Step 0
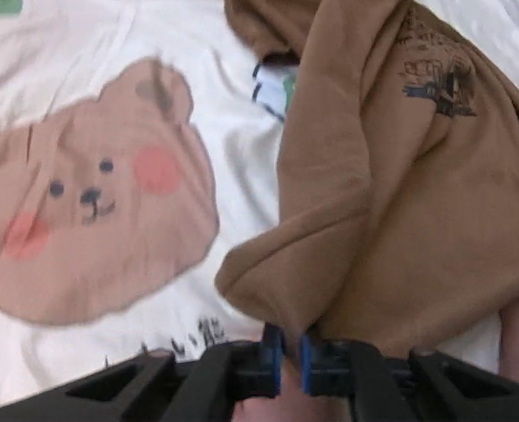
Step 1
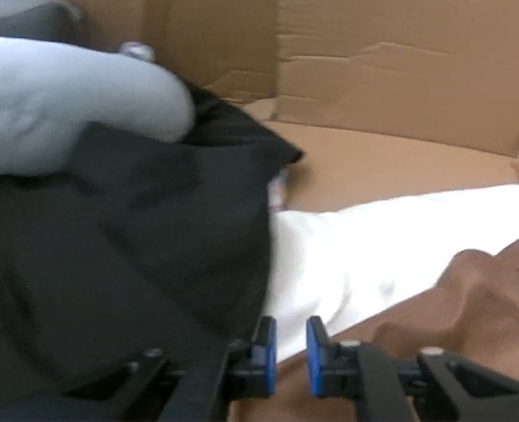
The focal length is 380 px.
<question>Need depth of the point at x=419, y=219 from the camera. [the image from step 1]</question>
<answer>approx. 11.7 in</answer>
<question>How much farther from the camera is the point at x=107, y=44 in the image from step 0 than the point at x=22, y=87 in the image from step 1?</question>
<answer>4.4 in</answer>
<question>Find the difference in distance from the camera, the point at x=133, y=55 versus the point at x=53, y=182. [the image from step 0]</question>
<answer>approx. 1.7 in</answer>
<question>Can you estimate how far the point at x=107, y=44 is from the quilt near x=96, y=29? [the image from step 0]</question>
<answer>approx. 0.9 in</answer>
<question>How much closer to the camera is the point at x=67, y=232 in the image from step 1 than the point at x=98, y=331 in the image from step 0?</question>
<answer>2.0 in</answer>
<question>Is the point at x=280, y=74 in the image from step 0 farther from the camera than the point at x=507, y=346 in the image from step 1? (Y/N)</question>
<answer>Y</answer>
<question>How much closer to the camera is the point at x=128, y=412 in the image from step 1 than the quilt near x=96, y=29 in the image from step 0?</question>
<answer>8.8 in</answer>
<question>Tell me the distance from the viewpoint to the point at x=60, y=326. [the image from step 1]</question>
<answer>approx. 6.6 in</answer>
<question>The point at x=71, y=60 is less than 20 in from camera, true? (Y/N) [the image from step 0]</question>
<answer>Y</answer>
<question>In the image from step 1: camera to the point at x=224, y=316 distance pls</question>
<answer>approx. 8.0 in</answer>
